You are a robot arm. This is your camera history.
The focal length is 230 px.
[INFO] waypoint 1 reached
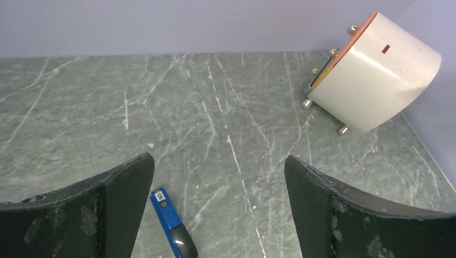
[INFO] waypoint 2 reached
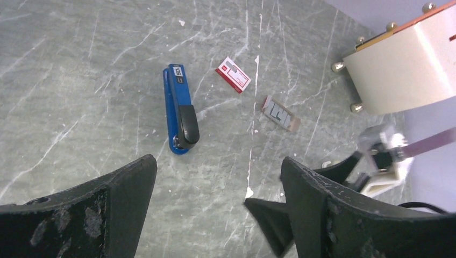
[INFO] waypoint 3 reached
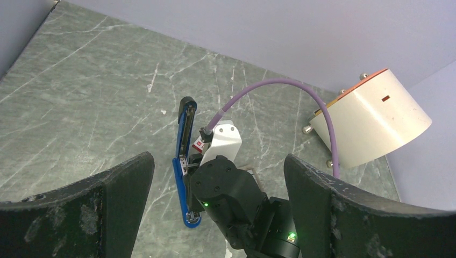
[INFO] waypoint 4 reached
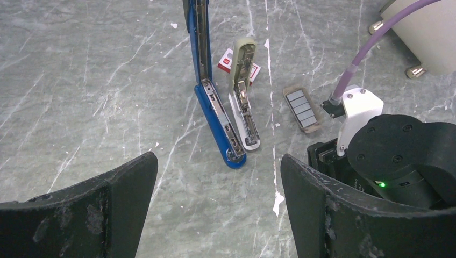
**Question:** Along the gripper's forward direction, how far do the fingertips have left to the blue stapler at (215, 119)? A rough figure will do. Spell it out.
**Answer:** seventeen centimetres

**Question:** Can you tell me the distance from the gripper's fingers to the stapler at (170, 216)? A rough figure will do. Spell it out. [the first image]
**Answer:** thirty centimetres

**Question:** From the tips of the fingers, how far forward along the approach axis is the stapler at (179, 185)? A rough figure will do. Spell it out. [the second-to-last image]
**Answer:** fourteen centimetres

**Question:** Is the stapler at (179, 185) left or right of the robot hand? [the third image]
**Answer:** left

